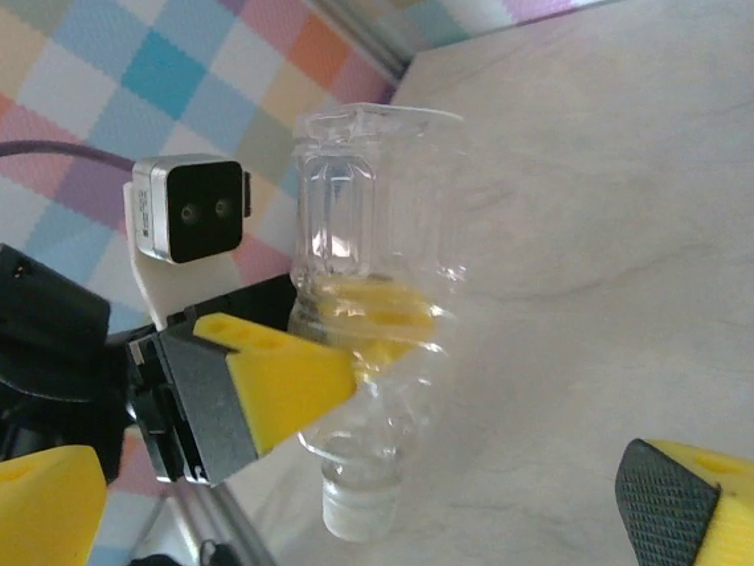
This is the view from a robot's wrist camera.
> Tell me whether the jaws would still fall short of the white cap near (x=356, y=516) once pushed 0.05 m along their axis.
Yes.
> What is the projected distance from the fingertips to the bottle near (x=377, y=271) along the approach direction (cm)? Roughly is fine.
~11 cm.
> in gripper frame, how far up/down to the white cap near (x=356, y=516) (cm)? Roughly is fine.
10 cm down.
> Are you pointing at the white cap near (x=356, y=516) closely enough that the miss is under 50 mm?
No.
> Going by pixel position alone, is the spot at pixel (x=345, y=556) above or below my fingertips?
Below.
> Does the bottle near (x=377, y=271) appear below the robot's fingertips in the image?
No.
